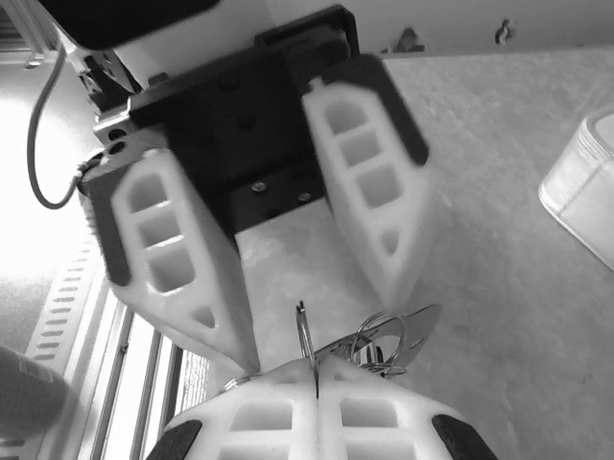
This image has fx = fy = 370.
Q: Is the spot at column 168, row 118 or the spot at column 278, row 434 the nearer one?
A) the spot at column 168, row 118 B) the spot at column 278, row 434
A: B)
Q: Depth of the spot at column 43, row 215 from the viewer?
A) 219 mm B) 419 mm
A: B)
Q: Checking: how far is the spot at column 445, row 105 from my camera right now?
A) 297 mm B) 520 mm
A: B)
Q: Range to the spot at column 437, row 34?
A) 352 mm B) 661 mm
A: B)
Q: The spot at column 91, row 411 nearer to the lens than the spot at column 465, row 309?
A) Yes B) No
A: A)
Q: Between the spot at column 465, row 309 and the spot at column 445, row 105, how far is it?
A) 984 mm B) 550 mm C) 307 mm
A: C)
